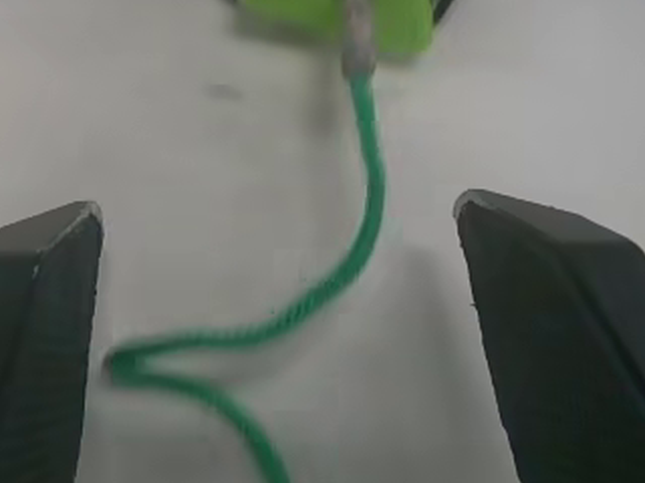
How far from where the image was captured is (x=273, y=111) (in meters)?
0.122

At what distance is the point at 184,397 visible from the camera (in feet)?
0.332

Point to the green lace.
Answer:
(355, 244)

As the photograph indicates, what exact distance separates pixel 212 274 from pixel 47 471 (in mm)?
42

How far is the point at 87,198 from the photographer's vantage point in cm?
10.9

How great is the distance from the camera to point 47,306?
0.234 feet

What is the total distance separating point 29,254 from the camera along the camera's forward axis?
0.072 m

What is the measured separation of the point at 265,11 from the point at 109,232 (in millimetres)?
43

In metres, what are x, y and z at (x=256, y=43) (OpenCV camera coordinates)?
(-0.011, -0.033, 0.128)

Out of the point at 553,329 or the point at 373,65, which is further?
the point at 373,65

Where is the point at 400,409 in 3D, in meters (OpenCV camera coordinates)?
(0.009, 0.021, 0.103)

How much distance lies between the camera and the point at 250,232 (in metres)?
0.111

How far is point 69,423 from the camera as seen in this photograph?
7.7 centimetres

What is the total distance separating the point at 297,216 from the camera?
0.114 metres

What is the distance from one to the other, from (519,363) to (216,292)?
0.131 feet

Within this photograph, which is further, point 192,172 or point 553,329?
point 192,172

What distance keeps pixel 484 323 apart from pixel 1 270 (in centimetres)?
5.2
